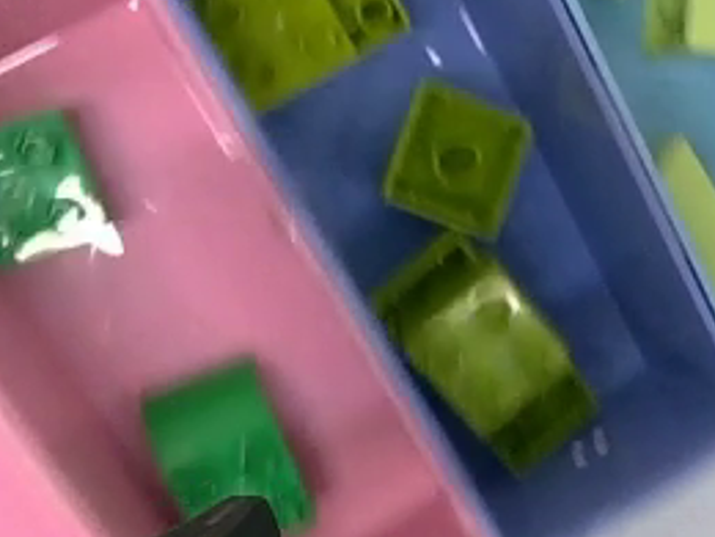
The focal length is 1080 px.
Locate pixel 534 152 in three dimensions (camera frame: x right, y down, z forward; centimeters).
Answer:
(5.1, -3.3, 31.2)

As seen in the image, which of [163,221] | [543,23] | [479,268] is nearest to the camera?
[543,23]

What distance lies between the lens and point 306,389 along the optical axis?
31.2 cm

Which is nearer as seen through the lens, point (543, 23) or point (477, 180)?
point (543, 23)

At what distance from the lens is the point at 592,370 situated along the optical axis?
1.050 feet

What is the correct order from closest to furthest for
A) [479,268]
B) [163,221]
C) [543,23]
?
[543,23], [479,268], [163,221]

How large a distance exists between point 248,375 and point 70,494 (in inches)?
2.70

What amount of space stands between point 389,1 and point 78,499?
0.141 metres

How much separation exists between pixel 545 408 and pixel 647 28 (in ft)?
0.369

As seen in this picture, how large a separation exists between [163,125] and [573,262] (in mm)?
118

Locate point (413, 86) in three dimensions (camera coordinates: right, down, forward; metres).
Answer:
(0.016, -0.049, 0.307)

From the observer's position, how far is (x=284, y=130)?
0.305 meters

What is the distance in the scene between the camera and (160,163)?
0.303 meters

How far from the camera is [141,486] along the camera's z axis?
0.973 ft

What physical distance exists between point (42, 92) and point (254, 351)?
8.4 centimetres

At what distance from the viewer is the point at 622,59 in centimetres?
31.3

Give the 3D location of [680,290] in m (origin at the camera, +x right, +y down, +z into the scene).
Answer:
(0.079, 0.005, 0.259)

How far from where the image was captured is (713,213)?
288mm

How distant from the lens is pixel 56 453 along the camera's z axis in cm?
25.1

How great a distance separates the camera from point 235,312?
308 mm

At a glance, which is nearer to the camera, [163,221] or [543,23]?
[543,23]

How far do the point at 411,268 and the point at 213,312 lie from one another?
56 millimetres
